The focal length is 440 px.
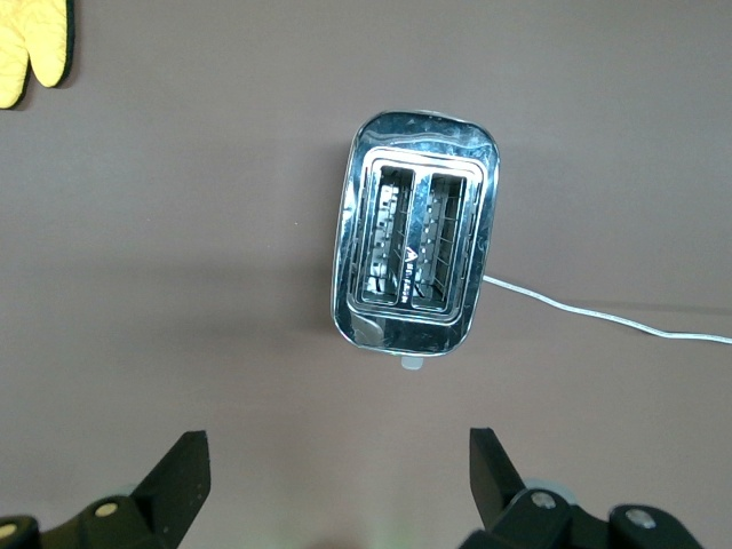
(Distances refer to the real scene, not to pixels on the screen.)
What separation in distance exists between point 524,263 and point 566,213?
3.60 inches

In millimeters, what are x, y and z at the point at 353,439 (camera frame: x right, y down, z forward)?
(-23, 250, 674)

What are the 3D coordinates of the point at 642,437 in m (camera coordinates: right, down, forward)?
(0.421, 0.249, 0.675)

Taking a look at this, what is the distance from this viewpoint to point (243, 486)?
685mm

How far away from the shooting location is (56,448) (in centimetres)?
67.3

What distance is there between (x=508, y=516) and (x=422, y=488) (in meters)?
0.65

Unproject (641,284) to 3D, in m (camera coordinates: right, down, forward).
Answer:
(0.396, 0.012, 0.639)

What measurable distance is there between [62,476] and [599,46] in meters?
1.00

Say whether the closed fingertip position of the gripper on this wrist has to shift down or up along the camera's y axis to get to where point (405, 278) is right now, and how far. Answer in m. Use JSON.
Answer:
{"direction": "up", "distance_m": 0.058}

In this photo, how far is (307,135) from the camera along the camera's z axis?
605 mm

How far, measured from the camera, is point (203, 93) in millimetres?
596

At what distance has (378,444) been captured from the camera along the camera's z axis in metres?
0.68

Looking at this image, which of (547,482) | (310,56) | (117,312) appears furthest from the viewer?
(547,482)

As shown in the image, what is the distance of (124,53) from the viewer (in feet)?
1.93

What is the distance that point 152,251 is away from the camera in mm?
628

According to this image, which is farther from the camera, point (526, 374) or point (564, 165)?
point (526, 374)

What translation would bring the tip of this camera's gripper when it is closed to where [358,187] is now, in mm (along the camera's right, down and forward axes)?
(1, -148, 276)

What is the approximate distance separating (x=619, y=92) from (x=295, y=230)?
48.2 cm

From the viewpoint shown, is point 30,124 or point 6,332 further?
point 6,332

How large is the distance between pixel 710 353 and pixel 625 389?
0.14 meters

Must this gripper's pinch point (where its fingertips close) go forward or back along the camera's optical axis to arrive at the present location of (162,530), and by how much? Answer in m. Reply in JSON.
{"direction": "back", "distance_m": 0.046}

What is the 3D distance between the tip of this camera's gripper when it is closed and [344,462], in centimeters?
56.5

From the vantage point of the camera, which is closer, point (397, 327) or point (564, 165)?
point (397, 327)

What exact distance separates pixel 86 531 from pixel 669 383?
0.77 metres

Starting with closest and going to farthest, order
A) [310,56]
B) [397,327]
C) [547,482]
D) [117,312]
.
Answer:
[397,327] < [310,56] < [117,312] < [547,482]

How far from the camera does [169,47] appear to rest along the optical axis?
58.7cm

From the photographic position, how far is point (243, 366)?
656 mm
